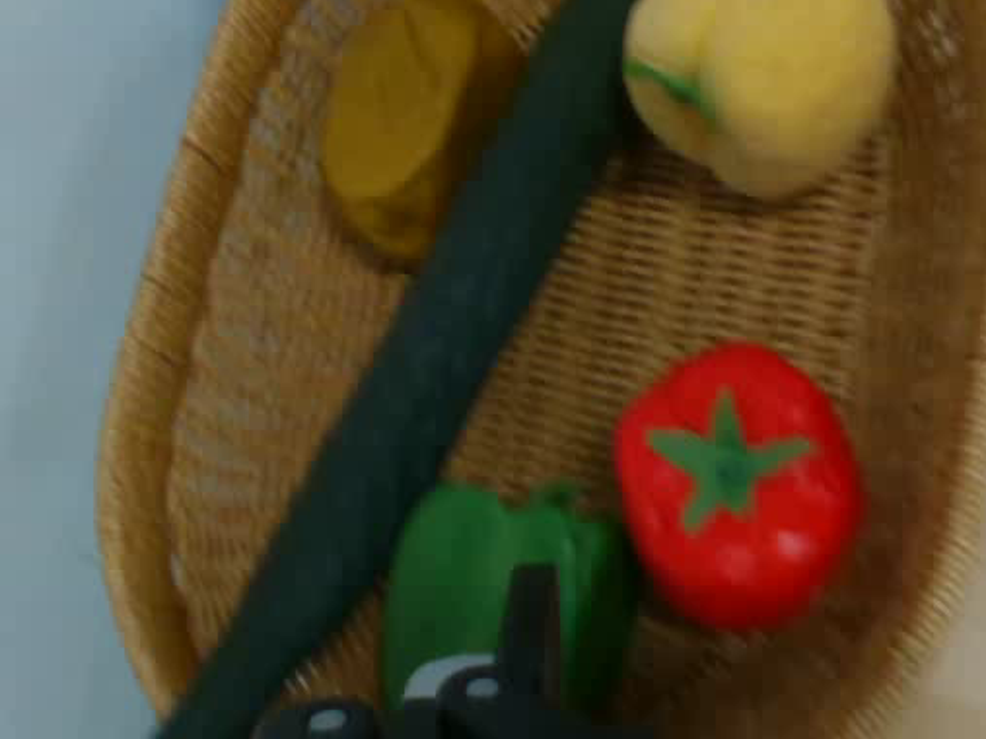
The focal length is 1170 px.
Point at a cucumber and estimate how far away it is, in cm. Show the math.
Location: (382, 456)
Edges: (352, 398), (446, 450)
Size in pixels = √((446 - 352)² + (450 - 398)²) = 107 px
Actual size ≈ 3.3 cm
Distance from the camera = focal length × actual size / size in pixels = 1170 × 3.3 / 107 = 36.1 cm
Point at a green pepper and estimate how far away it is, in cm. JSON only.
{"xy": [463, 539], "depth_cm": 33.3}
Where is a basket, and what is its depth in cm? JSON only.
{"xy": [880, 281], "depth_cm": 37.8}
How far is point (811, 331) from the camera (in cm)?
38.3
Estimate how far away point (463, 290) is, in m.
0.37
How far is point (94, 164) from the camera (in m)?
0.55
